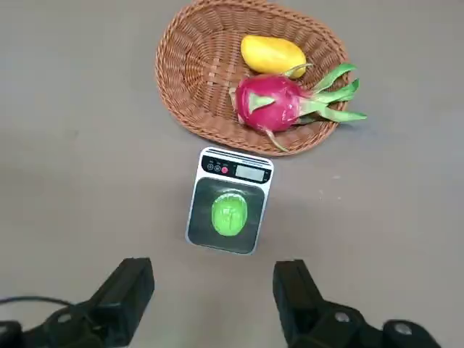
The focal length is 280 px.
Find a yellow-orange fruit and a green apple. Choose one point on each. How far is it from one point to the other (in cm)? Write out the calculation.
Yellow-orange fruit: at (272, 54), depth ~ 47.6 cm
Green apple: at (228, 214), depth ~ 48.2 cm
Offset in the image plane ~ 28.2 cm
Depth offset = 48.2 - 47.6 = 0.6 cm
Straight-line distance = sqrt(offset in the image plane**2 + depth offset**2) = sqrt(28.2**2 + 0.6**2) = 28.2 cm
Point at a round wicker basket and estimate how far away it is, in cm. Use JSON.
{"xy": [173, 87], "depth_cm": 52.0}
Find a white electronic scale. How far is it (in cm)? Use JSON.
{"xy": [236, 169], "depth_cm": 55.6}
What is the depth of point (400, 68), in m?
0.535
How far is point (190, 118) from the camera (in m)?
0.512
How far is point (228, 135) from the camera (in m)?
0.508
